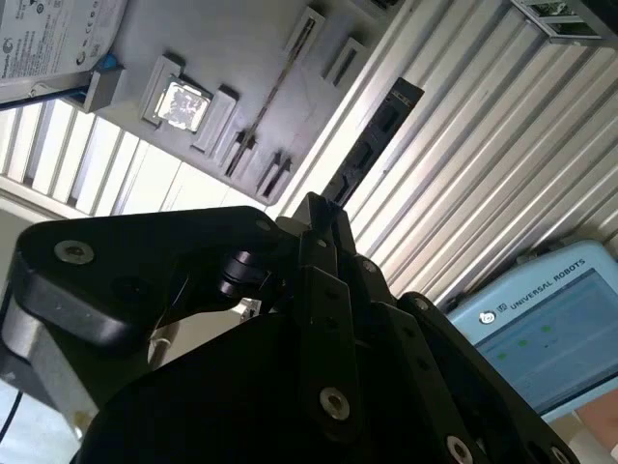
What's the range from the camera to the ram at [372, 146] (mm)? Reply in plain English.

From where the picture was taken, the ram at [372, 146] is about 140 millimetres away.

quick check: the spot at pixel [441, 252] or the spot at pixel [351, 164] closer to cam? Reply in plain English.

In this photo, of the spot at pixel [441, 252] and the spot at pixel [351, 164], the one closer to the camera is the spot at pixel [351, 164].

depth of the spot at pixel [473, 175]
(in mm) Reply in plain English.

The depth at the spot at pixel [473, 175] is 349 millimetres.

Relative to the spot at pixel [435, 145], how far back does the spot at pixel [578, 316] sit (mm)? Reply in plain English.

Depth-wise, the spot at pixel [578, 316] exceeds the spot at pixel [435, 145] by 55 millimetres.

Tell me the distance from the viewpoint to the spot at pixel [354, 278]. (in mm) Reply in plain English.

The distance between the lens and the spot at pixel [354, 278] is 117 millimetres.

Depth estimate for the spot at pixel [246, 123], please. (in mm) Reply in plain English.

Measured from the camera, the spot at pixel [246, 123] is 317 millimetres away.

